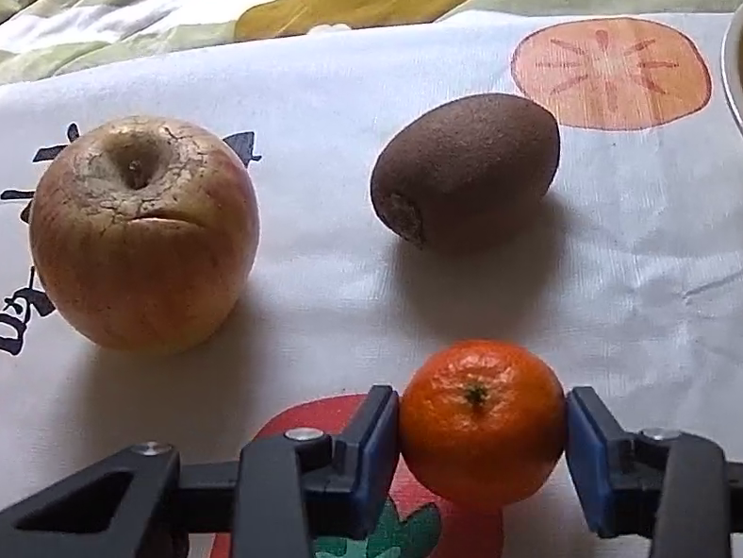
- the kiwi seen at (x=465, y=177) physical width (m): 0.064
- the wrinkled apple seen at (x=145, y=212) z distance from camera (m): 0.173
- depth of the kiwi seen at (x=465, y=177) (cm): 21.1
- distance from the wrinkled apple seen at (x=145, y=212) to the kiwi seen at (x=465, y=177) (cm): 9.3
